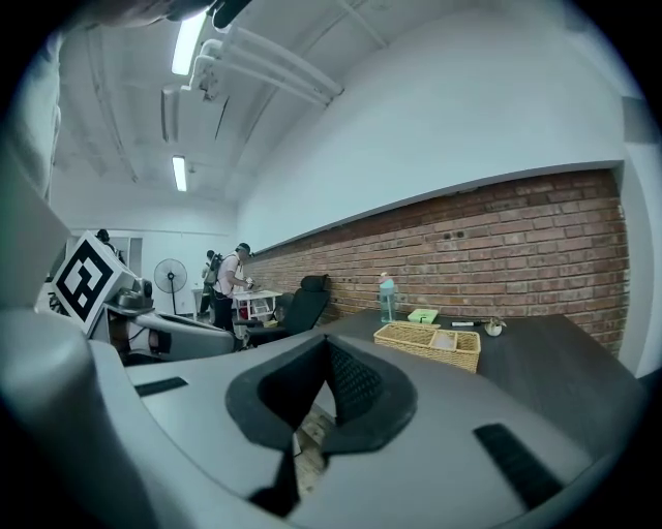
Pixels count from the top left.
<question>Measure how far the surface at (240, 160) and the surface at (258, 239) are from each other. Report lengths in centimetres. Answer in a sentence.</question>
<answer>It's about 159 cm.</answer>
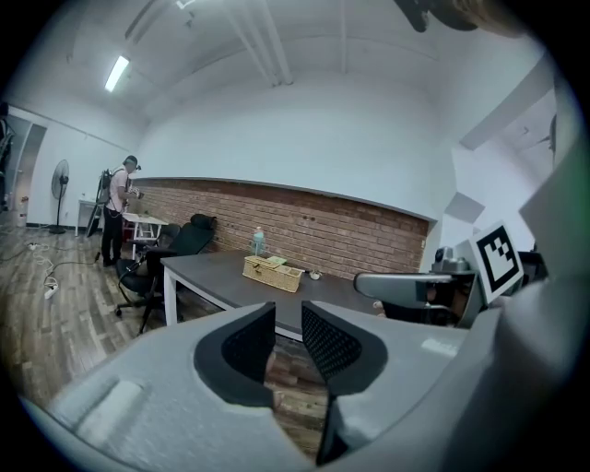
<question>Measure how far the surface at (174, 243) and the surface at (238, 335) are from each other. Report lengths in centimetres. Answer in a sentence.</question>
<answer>It's about 169 cm.</answer>
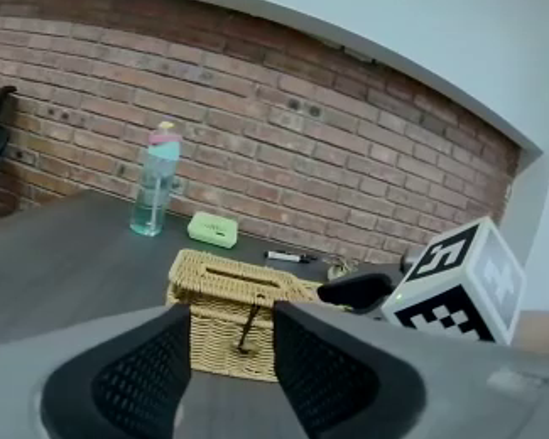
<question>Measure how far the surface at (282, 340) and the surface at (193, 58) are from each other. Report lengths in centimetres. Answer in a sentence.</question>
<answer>It's about 82 cm.</answer>
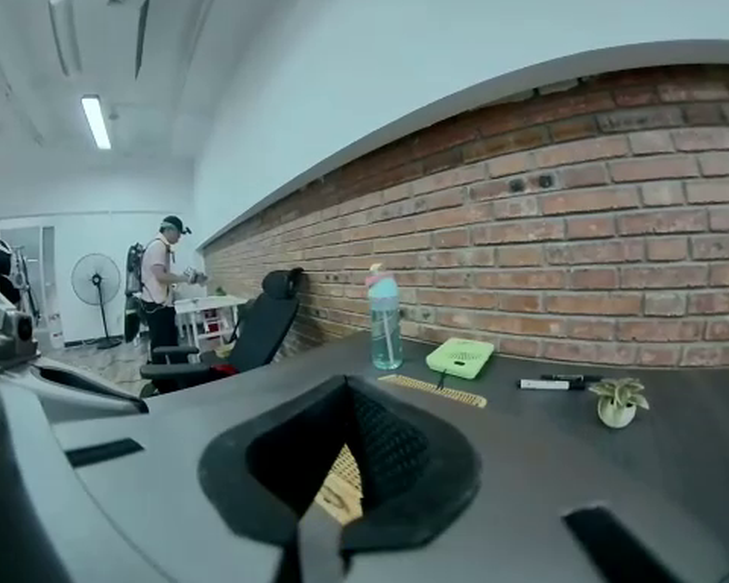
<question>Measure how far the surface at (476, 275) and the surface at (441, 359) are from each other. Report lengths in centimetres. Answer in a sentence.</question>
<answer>It's about 25 cm.</answer>
